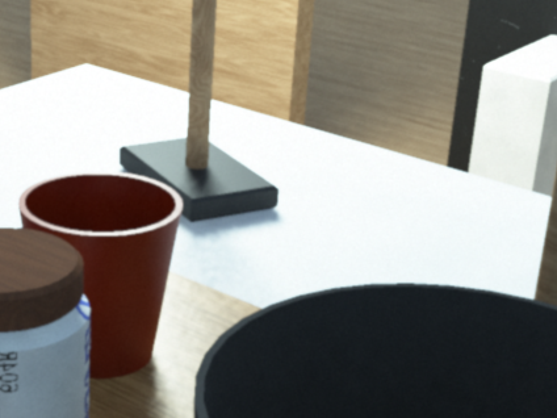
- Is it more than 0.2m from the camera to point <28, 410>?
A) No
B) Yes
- B)
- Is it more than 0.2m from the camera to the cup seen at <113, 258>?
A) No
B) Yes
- B)
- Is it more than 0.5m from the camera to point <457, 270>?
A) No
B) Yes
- B)
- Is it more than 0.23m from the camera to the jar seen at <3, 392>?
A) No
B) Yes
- B)
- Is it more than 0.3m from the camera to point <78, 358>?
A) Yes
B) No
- A)
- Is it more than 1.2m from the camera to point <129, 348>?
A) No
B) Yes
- A)
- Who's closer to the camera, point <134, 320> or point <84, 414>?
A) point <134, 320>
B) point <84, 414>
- B)
